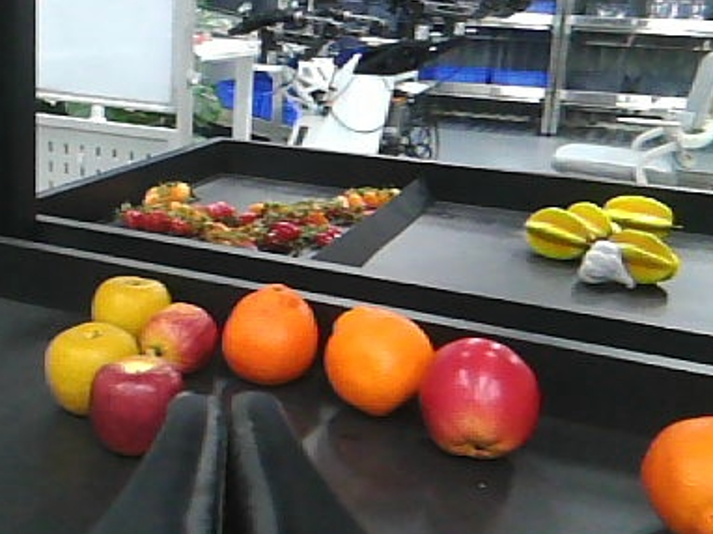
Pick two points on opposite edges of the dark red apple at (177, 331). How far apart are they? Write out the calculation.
Real span ≈ 7.0 cm
Edges: (149, 318), (214, 350)
Apparent span = √((214 − 149)² + (350 − 318)²) = 72 px
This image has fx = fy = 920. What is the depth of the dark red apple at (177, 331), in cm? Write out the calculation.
Depth = focal length × real span / apparent span = 920 × 7.0 / 72 = 89.4 cm
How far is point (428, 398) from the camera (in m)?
0.76
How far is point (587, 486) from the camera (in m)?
0.73
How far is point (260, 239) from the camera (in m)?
1.32
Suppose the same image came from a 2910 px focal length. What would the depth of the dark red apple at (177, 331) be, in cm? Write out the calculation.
Depth = focal length × real span / apparent span = 2910 × 7.0 / 72 = 282.9 cm
